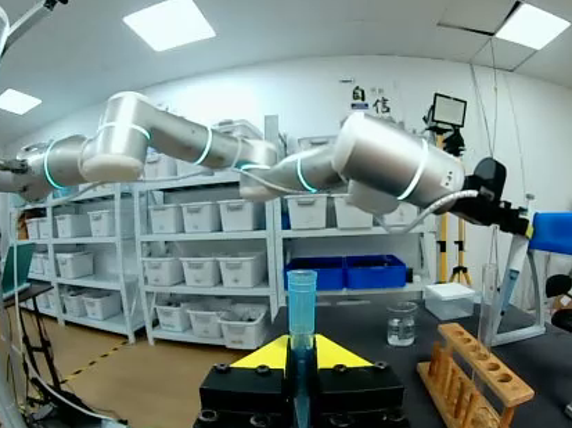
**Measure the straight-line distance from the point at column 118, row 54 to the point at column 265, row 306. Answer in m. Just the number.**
2.71

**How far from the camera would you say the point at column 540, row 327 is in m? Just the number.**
0.41

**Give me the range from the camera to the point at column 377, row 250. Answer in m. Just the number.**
2.46

